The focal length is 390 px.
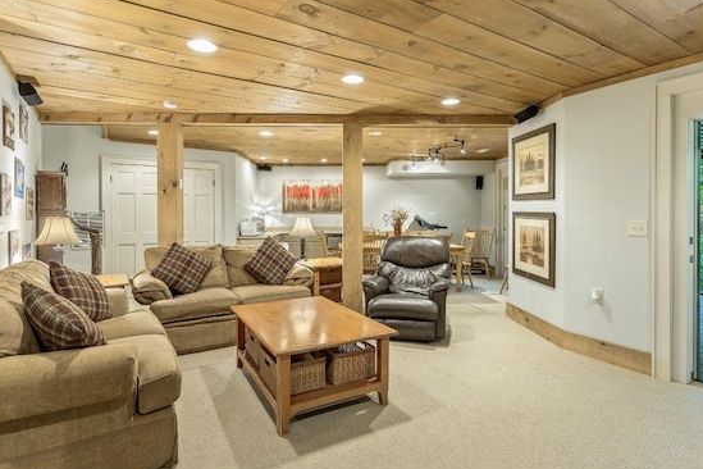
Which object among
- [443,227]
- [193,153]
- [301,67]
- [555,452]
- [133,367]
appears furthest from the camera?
[443,227]

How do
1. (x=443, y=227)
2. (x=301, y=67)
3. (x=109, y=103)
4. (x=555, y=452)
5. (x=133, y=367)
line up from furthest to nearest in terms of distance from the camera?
(x=443, y=227), (x=109, y=103), (x=301, y=67), (x=555, y=452), (x=133, y=367)

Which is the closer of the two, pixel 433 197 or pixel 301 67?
pixel 301 67

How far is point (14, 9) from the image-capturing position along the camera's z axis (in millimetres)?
1963

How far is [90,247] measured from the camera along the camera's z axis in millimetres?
4893

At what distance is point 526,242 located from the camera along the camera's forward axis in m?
4.11

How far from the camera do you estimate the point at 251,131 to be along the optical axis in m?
5.01

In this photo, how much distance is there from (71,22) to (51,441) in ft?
6.86

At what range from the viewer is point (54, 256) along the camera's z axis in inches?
146

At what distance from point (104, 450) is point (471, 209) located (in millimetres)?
7640

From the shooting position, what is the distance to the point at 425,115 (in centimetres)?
419

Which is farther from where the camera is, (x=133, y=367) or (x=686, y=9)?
(x=686, y=9)

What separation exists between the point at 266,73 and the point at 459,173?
567 centimetres

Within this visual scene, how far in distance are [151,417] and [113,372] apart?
12.5 inches

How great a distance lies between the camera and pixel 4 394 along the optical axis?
56.7 inches

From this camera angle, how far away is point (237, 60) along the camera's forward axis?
2651mm

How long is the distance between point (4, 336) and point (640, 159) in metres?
4.00

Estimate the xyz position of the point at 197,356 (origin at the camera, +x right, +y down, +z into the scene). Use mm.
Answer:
(-1308, 1036, 3308)

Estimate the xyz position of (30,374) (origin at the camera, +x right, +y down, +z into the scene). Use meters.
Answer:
(-1.25, 0.54, 1.49)

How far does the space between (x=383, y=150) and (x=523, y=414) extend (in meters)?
4.94

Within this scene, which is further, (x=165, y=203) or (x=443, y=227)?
(x=443, y=227)

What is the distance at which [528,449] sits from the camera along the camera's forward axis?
206cm

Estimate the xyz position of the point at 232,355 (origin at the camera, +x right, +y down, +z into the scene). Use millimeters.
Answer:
(-1015, 1025, 3318)
